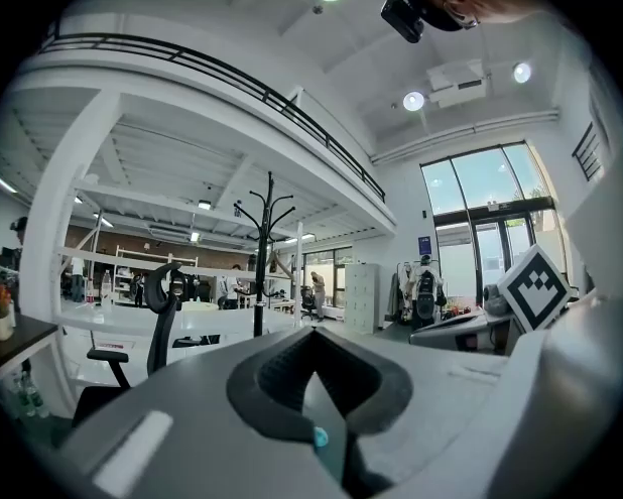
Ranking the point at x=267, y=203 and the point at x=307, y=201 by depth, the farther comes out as the point at x=307, y=201.
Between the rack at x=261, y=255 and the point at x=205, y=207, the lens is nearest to the rack at x=261, y=255.
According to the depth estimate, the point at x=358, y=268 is 4.03 m from the camera.
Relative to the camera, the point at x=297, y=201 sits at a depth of 2.86 m.
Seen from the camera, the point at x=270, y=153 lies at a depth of 1.36 m.
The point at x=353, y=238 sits 4.54 m from the camera.
